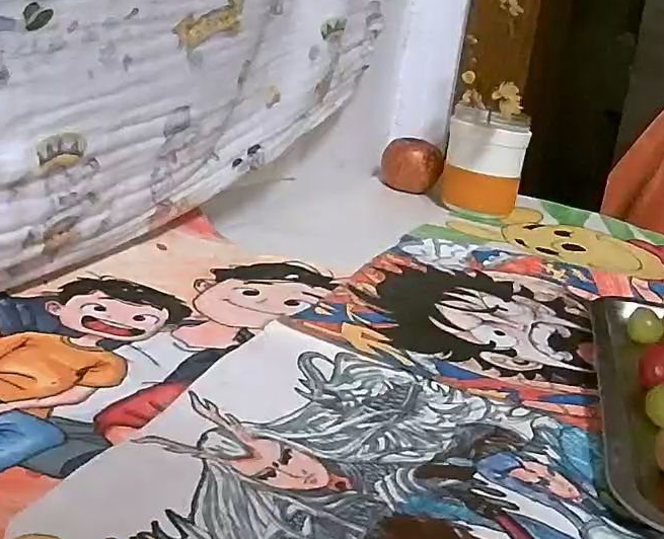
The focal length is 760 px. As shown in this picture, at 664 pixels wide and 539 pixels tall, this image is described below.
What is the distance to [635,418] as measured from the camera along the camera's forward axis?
36.4cm

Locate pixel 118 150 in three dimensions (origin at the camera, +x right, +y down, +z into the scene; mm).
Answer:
(-121, -70, 413)

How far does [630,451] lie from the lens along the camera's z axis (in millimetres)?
306

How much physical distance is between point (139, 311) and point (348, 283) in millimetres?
143

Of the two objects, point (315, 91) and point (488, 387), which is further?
point (315, 91)

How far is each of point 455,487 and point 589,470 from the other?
2.85 inches

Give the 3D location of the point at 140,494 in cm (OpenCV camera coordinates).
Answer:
(-6.7, 7.6, 24.6)

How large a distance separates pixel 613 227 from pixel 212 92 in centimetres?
47.9

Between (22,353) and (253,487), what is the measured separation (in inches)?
5.81

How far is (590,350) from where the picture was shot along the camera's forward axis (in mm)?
453

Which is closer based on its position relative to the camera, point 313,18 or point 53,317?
point 53,317

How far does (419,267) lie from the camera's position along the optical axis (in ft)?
1.813

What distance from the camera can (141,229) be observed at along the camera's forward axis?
46.5cm

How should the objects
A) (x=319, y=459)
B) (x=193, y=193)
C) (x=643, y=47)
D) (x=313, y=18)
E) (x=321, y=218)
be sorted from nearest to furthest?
(x=319, y=459) < (x=193, y=193) < (x=313, y=18) < (x=321, y=218) < (x=643, y=47)

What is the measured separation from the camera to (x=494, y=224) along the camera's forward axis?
737 millimetres

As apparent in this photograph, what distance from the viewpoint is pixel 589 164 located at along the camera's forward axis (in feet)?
3.278

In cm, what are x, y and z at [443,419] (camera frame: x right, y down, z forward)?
(5.0, 6.8, 33.3)

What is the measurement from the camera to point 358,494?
0.267 meters

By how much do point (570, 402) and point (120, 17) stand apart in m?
0.316

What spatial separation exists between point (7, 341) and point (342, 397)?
0.546 feet

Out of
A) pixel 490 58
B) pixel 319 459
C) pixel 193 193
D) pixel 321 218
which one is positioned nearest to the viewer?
pixel 319 459

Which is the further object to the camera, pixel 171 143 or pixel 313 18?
pixel 313 18

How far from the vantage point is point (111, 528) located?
22.5cm
